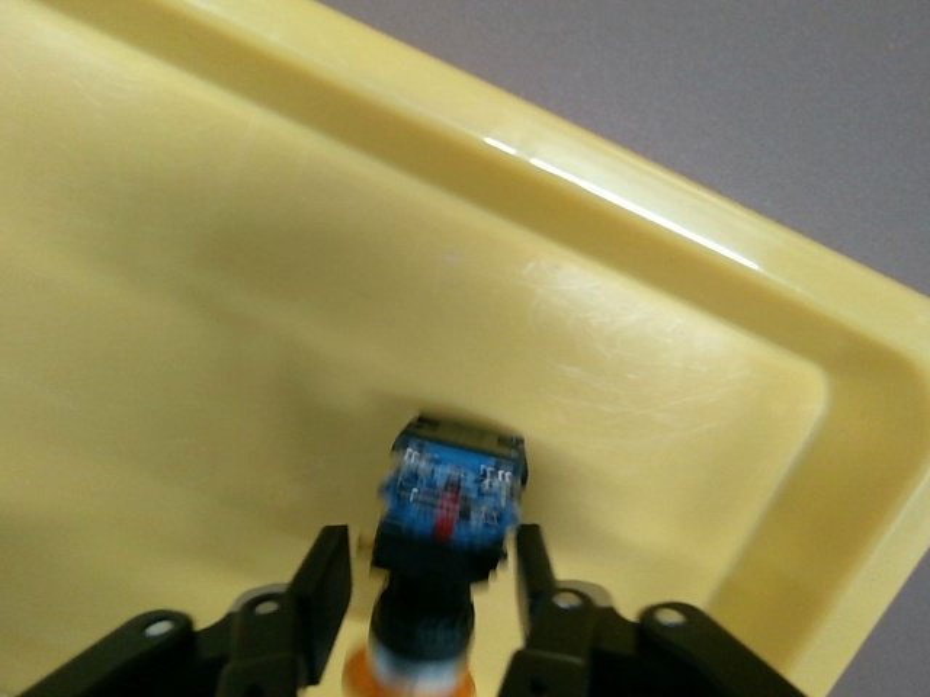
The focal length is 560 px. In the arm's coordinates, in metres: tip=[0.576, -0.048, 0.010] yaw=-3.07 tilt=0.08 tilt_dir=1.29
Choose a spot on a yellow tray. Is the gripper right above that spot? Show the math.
Yellow tray: at (288, 235)
Going straight down, the gripper lands at: (431, 555)
Offset right in the image ≈ -0.038 m
Offset up in the image ≈ 0.092 m
Image right, in the arm's axes = (cos(yaw), sin(yaw)) = (cos(-3.07), sin(-3.07)) = (-0.997, -0.072)
Image up, in the arm's axes = (-sin(yaw), cos(yaw)) = (0.072, -0.997)
Move = offset right · image right + offset up · image up = -0.038 · (-0.997, -0.072) + 0.092 · (0.072, -0.997) = (0.045, -0.089) m
Goal = tip + move = (0.576, -0.048) + (0.045, -0.089) = (0.621, -0.137) m
Length of the move = √(0.045² + (-0.089)²) = 0.100 m
Lined up (within 0.02 m)? 0.100 ≥ 0.02, so no
